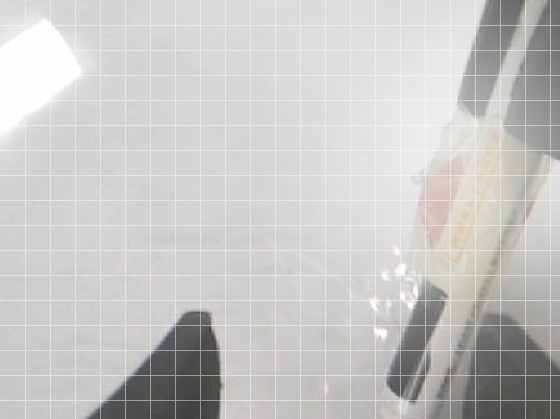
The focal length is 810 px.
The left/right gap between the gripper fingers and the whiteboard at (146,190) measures 2.4 in left.
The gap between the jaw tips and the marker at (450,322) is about 2.6 in.
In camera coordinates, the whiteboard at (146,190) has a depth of 10.1 in.
